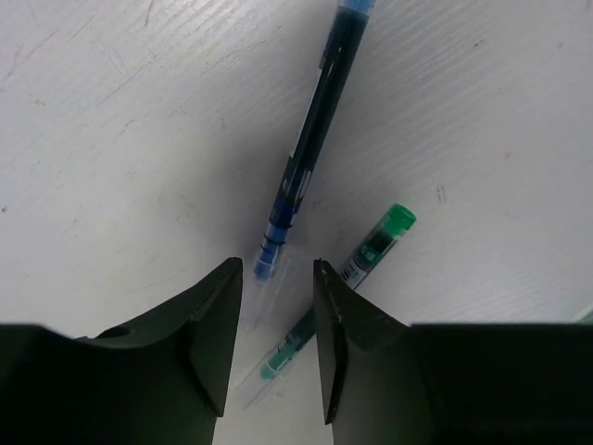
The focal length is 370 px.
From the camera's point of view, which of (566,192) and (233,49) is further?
(566,192)

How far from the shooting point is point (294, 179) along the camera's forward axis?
0.429 feet

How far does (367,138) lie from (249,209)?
5.2cm

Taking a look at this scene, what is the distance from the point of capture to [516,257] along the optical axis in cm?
15.4

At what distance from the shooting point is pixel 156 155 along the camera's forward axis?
132 millimetres

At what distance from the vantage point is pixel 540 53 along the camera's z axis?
0.112 meters

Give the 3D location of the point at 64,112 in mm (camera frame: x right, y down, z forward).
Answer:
(-78, -39, 124)

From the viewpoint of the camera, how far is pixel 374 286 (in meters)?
0.164

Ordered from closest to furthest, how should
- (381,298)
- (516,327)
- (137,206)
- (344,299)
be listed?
(516,327) < (344,299) < (137,206) < (381,298)

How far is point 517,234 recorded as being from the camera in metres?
0.148

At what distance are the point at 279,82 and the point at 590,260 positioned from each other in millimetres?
150

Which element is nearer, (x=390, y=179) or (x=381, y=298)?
(x=390, y=179)

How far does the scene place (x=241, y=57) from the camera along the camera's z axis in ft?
0.374

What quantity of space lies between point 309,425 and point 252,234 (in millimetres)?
145

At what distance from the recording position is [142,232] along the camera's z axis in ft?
0.492

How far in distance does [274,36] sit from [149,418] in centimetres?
10.6

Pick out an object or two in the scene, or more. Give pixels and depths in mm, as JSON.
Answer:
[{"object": "green-capped pen", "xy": [376, 245], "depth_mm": 144}, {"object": "dark blue pen", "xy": [306, 158], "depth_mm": 128}]

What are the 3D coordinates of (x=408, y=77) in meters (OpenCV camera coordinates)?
(0.038, -0.048, 0.117)
